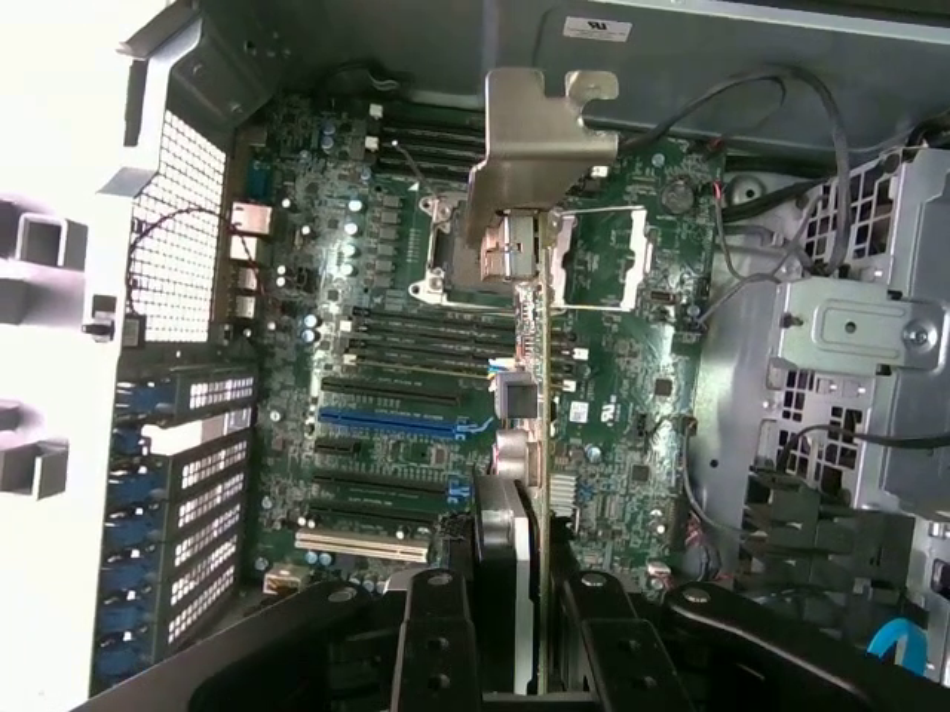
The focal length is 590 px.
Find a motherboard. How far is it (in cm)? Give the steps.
Pixel: (364, 304)
Edge pixels: (235, 336), (694, 384)
Size in the image = √((694 - 235)² + (384 - 336)²) = 462 px
Actual size ≈ 30.0 cm
Distance = focal length · actual size / size in the image = 590 · 30.0 / 462 = 38.3 cm
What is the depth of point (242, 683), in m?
0.08
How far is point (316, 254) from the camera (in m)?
0.38
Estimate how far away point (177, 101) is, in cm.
27.2
